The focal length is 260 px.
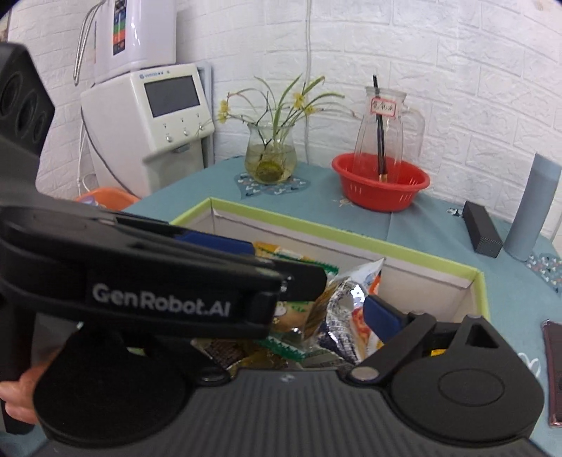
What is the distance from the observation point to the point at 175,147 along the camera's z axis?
588 mm

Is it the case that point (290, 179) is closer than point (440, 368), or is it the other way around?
point (440, 368)

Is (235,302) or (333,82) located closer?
(235,302)

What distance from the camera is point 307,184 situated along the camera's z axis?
0.535m

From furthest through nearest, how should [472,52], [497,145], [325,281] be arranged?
1. [497,145]
2. [472,52]
3. [325,281]

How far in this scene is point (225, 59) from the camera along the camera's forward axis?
1.907ft

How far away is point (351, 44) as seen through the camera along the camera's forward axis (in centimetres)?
43.8

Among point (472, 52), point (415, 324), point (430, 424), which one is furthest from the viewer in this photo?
point (472, 52)

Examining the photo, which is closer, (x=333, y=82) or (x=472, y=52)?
(x=472, y=52)

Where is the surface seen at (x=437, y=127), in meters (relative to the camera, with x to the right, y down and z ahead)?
(0.305, -0.218, 0.445)

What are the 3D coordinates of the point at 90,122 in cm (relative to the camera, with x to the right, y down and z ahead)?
(-65.6, -36.7, 61.8)

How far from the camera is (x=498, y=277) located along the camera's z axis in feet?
0.970

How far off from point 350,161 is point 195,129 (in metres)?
0.414

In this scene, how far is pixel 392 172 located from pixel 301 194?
181mm

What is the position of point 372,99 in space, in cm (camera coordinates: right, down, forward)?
(14.5, -23.4, 40.0)

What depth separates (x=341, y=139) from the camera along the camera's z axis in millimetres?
565

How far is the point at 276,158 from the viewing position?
1.667 ft

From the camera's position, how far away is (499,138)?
38.1 cm

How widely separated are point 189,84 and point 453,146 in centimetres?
66.7

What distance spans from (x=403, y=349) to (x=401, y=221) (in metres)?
0.388

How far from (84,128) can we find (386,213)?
41.20 inches

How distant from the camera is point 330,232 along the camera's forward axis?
0.750 ft

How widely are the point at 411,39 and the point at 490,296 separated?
485 mm
